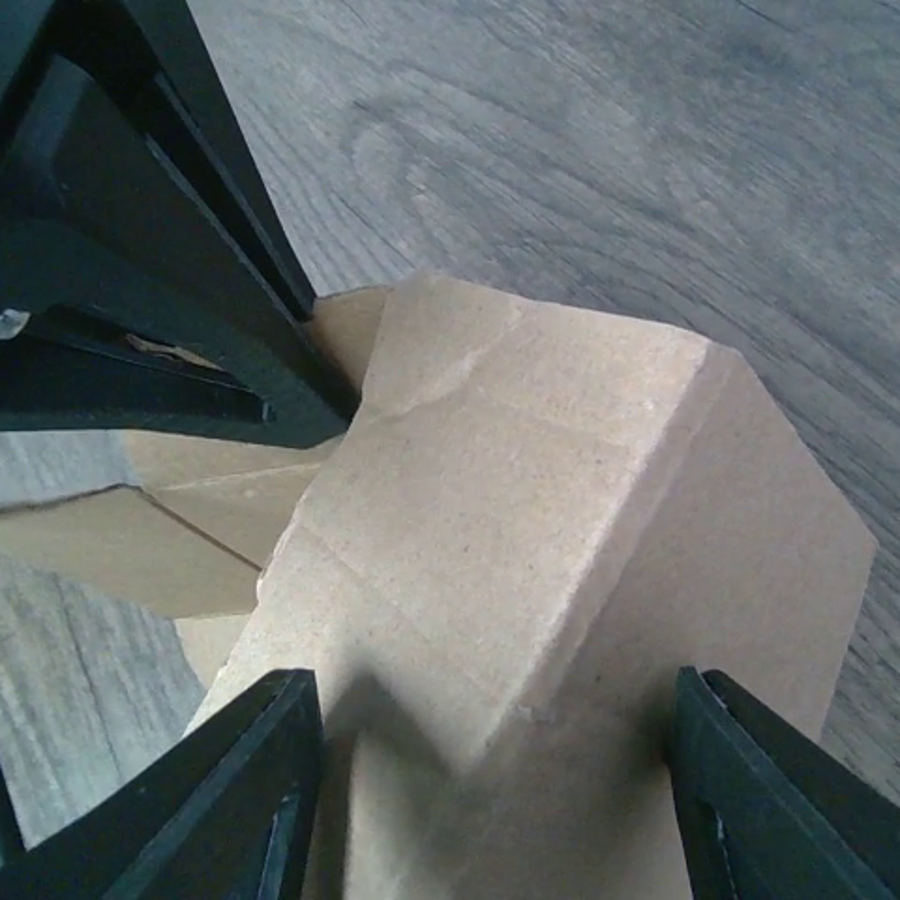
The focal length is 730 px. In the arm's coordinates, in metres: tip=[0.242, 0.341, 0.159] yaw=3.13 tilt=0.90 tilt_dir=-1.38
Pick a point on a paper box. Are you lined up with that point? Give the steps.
Paper box: at (569, 505)
Spot straight below the gripper: (496, 714)
Error right in the picture ≈ 0.013 m
Error up in the picture ≈ 0.021 m
Picture right, in the arm's axes = (cos(yaw), sin(yaw)) = (cos(3.13), sin(3.13)) = (-1.000, 0.012)
Picture up, in the arm's axes = (-sin(yaw), cos(yaw)) = (-0.012, -1.000)
Move = error right · picture right + error up · picture up = 0.013 · (-1.000, 0.012) + 0.021 · (-0.012, -1.000) = (-0.013, -0.021) m
Goal = tip + move = (0.242, 0.341) + (-0.013, -0.021) = (0.229, 0.320) m
Length of the move = √((-0.013)² + (-0.021)²) = 0.025 m
Lined up (within 0.02 m)? 0.025 ≥ 0.02, so no
